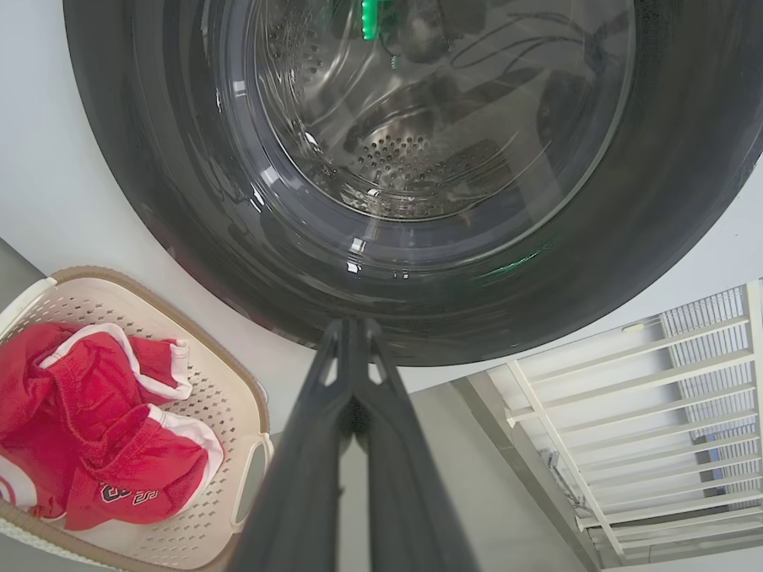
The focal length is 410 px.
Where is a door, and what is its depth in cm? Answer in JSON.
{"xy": [149, 180], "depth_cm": 35.7}
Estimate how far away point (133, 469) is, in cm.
40.2
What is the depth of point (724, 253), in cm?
36.6
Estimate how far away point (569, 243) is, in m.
0.355
